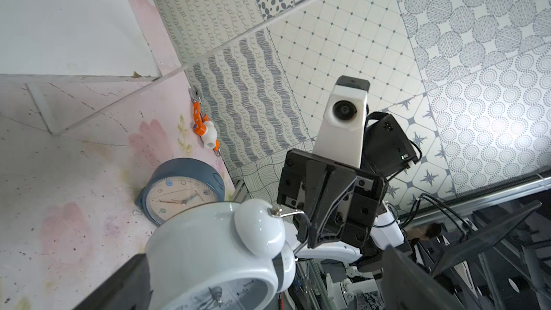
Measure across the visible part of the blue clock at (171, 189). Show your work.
Actual size ~ 13.4 cm
Edge pixels: (135, 203), (217, 172)
Size in pixels = sqrt((217 - 135)**2 + (203 - 172)**2) = 88 px
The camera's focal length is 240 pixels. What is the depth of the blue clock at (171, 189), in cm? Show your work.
Depth = focal length * actual size / size in pixels = 240 * 13.4 / 88 = 36.5 cm
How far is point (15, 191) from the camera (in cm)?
24.7
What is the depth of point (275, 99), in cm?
74.2
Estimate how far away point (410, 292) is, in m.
0.08
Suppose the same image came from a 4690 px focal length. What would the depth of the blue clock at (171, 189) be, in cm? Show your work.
Depth = focal length * actual size / size in pixels = 4690 * 13.4 / 88 = 714.2 cm
